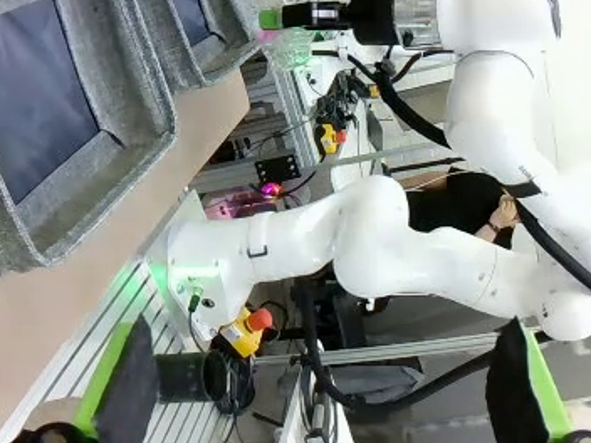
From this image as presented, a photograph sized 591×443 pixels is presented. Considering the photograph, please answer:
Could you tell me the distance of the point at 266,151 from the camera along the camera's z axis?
6.984 feet

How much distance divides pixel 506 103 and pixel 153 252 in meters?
0.592

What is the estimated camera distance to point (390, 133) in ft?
10.439

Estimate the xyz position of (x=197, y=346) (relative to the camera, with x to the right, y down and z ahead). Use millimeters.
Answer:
(-168, 216, 1027)

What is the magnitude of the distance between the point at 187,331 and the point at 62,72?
1.802 ft

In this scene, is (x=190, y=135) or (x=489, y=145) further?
(x=190, y=135)

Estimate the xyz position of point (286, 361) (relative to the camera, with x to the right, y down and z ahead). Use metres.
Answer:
(-0.020, 0.310, 1.327)

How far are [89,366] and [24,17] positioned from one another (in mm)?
449

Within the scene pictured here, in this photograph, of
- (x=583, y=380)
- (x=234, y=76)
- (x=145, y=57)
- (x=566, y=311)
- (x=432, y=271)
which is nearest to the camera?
(x=145, y=57)

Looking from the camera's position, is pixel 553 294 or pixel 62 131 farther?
pixel 553 294

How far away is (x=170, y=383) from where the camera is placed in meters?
0.904

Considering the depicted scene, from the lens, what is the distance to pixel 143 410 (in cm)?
12.7

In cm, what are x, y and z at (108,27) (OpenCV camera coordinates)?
(-19.7, -20.2, 59.8)

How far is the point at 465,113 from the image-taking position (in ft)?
2.102

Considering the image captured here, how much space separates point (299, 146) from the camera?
2.029m

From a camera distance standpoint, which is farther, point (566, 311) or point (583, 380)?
point (583, 380)

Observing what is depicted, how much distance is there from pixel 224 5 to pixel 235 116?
19.2 cm

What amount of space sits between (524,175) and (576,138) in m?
2.986

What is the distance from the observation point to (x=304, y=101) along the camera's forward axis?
2.016 meters

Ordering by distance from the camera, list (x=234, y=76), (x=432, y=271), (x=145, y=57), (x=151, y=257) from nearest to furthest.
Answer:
(x=145, y=57) → (x=432, y=271) → (x=151, y=257) → (x=234, y=76)

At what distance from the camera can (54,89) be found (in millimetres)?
556

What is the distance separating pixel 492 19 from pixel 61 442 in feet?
2.027

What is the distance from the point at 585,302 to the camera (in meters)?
0.778
